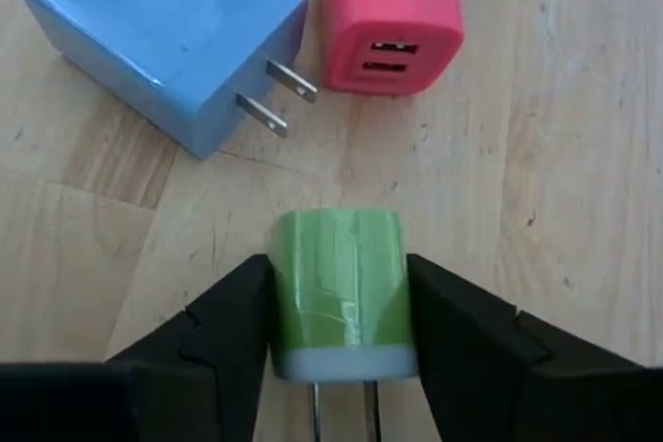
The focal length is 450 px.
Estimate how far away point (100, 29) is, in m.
0.10
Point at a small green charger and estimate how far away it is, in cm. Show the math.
Location: (340, 283)
Opposite edges: (272, 326), (411, 322)
Size in pixels = sqrt((411 - 272)**2 + (326 - 322)**2) = 139 px
Physical size ~ 2.8 cm
Depth = focal length * physical size / size in pixels = 450 * 2.8 / 139 = 9.1 cm
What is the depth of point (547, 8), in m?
0.16
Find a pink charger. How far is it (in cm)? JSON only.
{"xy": [391, 13], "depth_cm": 10.9}
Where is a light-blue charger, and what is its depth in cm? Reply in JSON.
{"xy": [158, 29], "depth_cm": 10.5}
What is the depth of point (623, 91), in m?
0.15
